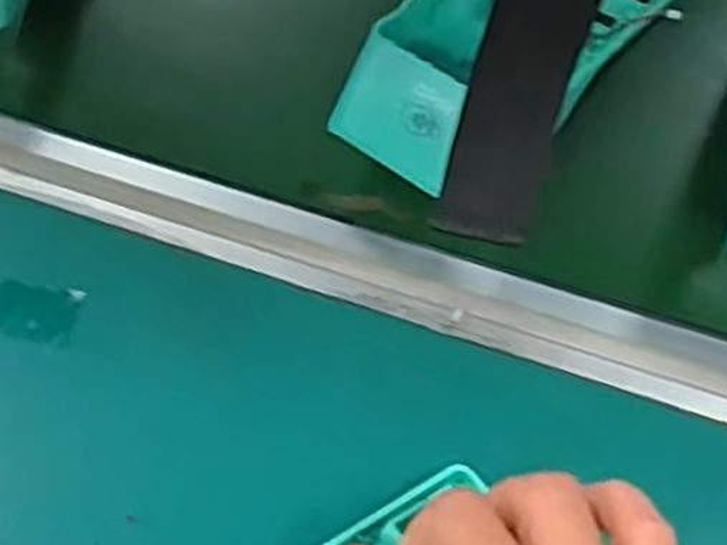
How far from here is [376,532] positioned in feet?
1.093

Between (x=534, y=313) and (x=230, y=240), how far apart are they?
131 mm

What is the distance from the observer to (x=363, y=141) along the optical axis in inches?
16.55

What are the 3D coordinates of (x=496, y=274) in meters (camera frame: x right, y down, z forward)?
(0.055, 0.001, 0.413)

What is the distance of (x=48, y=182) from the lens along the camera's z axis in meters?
0.426

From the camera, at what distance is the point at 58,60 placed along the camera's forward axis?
0.486 m

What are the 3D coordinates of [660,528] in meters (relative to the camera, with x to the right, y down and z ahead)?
(0.081, 0.070, 0.277)

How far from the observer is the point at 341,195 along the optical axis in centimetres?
42.9

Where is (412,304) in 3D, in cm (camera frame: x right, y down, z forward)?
(1.9, 1.3, 40.3)

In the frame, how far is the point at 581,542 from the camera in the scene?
275 millimetres

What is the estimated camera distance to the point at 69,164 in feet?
1.413

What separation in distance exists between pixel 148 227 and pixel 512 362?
0.533ft

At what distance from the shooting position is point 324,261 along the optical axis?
418 millimetres

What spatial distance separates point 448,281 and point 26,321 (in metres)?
0.172

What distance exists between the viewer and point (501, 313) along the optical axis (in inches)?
15.93
